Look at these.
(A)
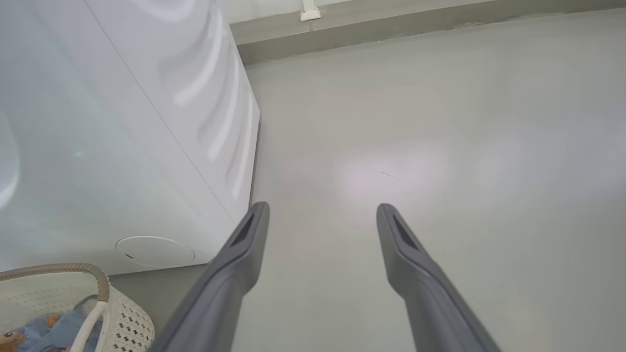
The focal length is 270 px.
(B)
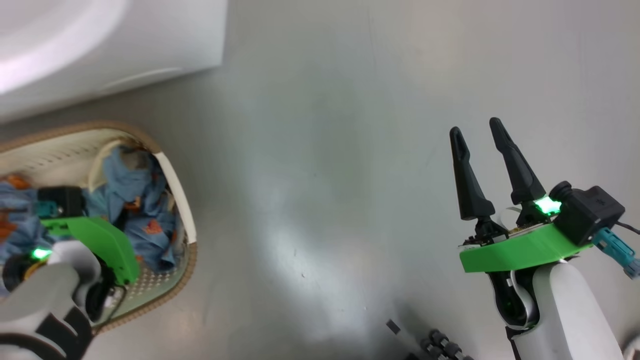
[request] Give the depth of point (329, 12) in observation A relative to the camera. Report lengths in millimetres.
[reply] 929mm
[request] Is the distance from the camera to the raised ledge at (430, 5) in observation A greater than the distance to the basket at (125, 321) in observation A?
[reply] yes
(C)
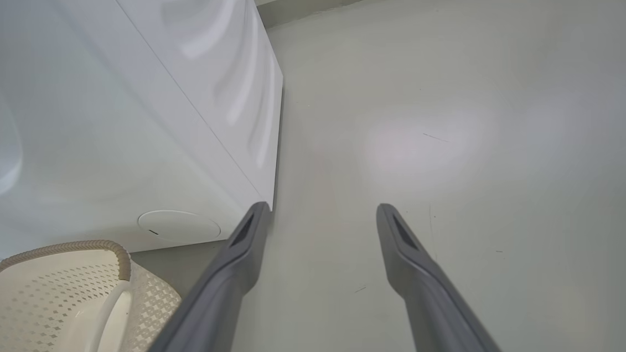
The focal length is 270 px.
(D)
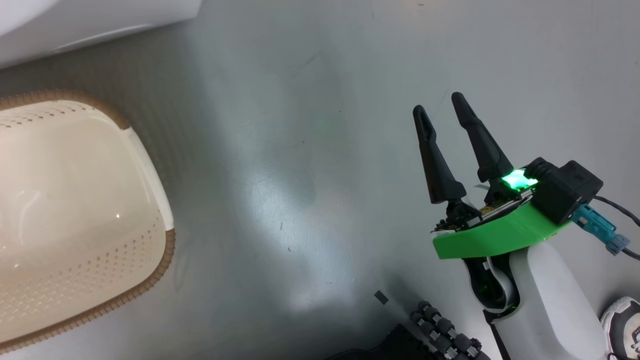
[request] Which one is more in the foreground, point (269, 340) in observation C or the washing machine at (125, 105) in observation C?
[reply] the washing machine at (125, 105) in observation C
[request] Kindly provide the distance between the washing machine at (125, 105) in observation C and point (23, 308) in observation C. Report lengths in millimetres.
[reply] 405mm
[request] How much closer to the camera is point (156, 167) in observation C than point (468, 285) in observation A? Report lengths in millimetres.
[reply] 102mm
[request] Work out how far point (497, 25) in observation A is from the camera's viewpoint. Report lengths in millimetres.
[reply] 826mm
